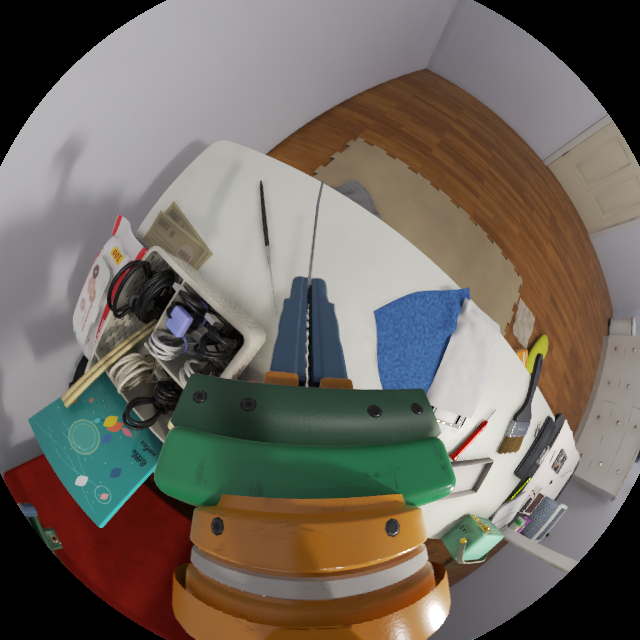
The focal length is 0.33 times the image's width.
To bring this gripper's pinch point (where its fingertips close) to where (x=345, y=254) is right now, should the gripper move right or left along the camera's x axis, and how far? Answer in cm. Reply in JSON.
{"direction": "right", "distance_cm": 4.0}

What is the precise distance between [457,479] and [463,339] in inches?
10.34

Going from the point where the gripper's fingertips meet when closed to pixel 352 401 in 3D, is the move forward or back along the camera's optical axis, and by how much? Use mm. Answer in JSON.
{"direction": "back", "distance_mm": 105}

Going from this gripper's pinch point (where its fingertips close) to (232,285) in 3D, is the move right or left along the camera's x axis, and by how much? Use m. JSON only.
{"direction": "left", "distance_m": 0.100}

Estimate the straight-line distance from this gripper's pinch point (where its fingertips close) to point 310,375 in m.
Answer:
0.09

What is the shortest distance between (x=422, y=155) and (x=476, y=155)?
39.1cm

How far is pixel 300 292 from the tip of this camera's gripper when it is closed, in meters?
0.03

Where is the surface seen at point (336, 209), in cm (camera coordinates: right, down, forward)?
(2.2, -14.5, 25.5)

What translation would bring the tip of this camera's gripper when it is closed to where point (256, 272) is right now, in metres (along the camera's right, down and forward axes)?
(-0.069, -0.032, 0.083)

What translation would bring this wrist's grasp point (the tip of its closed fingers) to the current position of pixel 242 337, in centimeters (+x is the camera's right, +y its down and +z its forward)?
(-7.9, 4.6, 6.7)

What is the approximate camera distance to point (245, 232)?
25.0cm

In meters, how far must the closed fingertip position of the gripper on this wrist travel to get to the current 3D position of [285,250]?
0.11

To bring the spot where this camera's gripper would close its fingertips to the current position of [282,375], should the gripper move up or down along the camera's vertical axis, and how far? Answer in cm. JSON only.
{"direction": "down", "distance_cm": 4.6}

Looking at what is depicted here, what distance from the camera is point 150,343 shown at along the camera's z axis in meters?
0.15

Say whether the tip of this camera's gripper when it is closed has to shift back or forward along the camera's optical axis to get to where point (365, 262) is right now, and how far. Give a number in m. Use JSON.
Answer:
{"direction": "forward", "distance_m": 0.088}

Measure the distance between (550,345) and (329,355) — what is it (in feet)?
4.17

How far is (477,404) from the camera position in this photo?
246mm

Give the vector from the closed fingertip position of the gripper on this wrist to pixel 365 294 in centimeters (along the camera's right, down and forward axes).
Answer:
(6.4, -0.5, 8.7)

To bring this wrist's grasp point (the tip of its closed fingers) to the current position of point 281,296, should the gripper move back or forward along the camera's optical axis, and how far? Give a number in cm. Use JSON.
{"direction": "forward", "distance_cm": 8.3}

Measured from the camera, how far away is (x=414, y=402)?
62 mm
